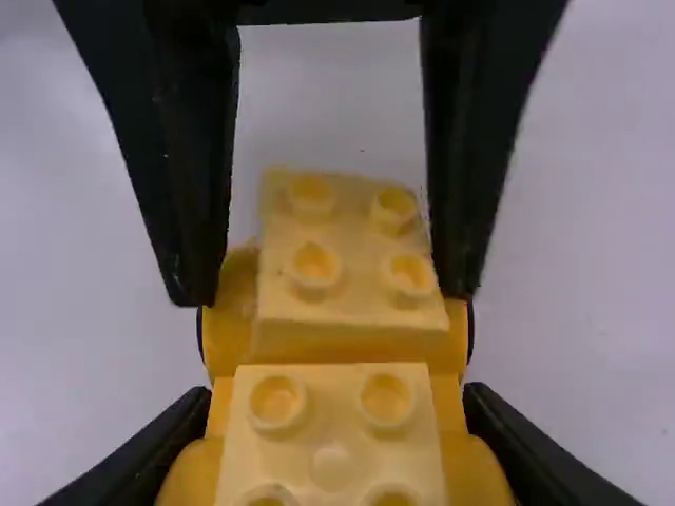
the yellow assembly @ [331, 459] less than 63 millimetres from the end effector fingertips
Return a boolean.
True
